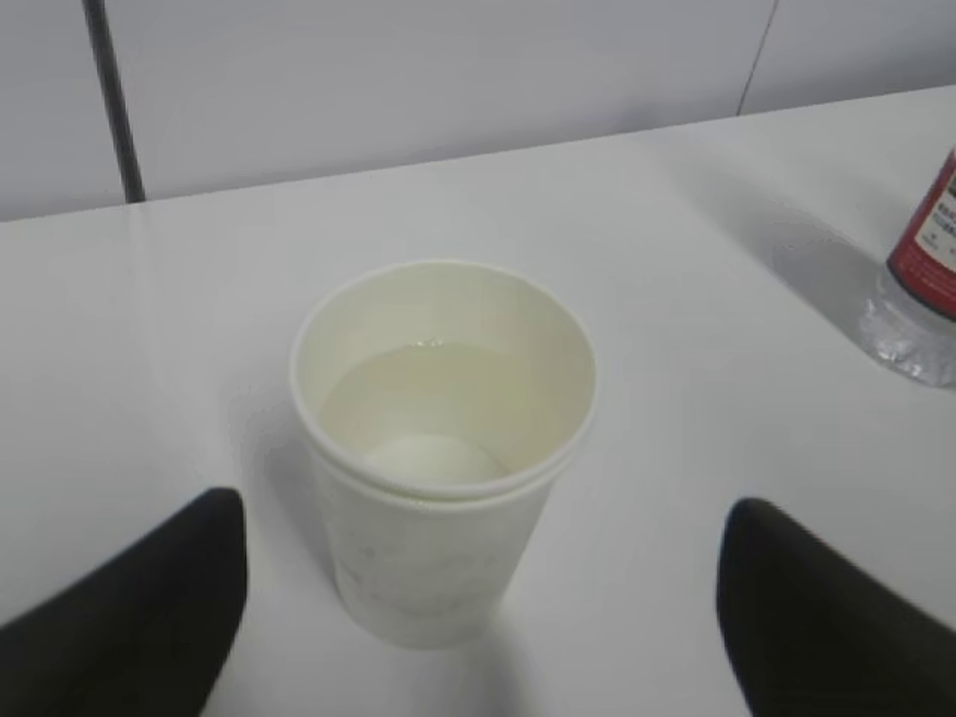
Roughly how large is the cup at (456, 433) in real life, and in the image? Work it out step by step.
Real size ≈ 9.4 cm
Edges: (416, 263), (497, 604)
Size in pixels = sqrt((497 - 416)^2 + (604 - 263)^2) = 350 px
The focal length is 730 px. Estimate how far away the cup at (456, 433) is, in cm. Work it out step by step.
Depth = focal length * real size / size in pixels = 730 * 9.4 / 350 = 19.6 cm
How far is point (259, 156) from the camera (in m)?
0.368
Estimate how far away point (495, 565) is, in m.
0.174
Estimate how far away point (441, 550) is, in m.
0.155
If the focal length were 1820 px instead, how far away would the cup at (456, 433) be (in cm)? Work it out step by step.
Depth = focal length * real size / size in pixels = 1820 * 9.4 / 350 = 48.9 cm
